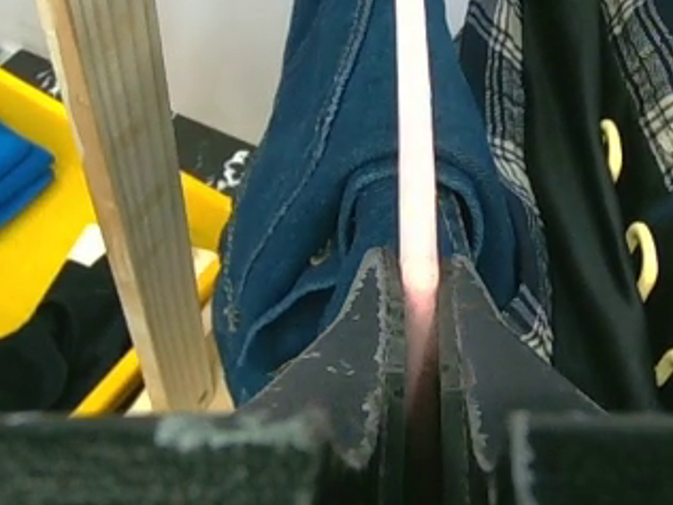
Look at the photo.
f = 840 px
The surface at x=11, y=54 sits 86.9 cm from the camera.
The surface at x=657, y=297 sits 29.5 cm from the camera.
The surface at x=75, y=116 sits 34.8 cm from the camera.
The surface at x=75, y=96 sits 33.7 cm from the camera.
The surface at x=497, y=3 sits 33.0 cm from the camera.
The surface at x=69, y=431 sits 3.6 cm from the camera.
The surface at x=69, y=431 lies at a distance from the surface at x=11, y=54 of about 91.5 cm.
